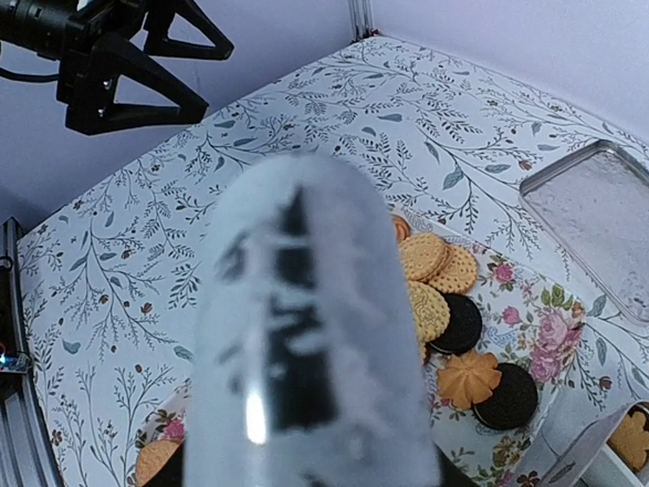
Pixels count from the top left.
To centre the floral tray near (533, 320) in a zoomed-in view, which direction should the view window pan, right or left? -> Right.
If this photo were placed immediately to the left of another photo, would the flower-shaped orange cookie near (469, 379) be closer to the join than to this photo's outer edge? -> Yes.
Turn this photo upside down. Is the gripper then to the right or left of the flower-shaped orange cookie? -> Right.
